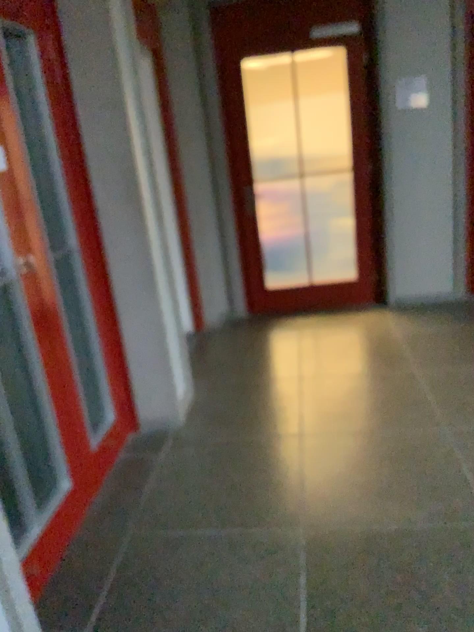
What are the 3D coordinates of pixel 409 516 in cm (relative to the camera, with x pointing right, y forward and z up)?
(66, 204, -78)

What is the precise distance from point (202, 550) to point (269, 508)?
1.08 feet

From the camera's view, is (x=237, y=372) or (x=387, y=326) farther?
(x=387, y=326)

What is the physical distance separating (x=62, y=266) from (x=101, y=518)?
3.47 ft

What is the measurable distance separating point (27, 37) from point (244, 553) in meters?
2.15

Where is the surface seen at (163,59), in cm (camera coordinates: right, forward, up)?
(-51, 381, 176)

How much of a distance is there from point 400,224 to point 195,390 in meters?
2.15

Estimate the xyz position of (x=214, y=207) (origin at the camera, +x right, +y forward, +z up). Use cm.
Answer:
(-17, 439, 83)

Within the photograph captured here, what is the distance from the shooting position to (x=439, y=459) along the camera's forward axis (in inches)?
92.5

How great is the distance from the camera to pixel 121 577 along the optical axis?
1918 millimetres

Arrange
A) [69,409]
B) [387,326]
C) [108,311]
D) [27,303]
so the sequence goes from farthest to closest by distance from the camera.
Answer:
1. [387,326]
2. [108,311]
3. [69,409]
4. [27,303]

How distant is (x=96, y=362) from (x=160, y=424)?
1.82ft

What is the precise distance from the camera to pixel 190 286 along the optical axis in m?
4.31

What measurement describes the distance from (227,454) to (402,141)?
9.11ft

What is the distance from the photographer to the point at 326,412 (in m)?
2.88

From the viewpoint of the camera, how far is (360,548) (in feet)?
6.27

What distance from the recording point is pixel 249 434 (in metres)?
2.75

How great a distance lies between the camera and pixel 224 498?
89.6 inches

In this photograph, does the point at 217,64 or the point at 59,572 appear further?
the point at 217,64

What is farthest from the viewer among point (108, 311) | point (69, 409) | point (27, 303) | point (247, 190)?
point (247, 190)

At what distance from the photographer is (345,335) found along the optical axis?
3922mm

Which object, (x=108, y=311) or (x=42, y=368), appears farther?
(x=108, y=311)

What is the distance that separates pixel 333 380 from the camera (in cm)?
324
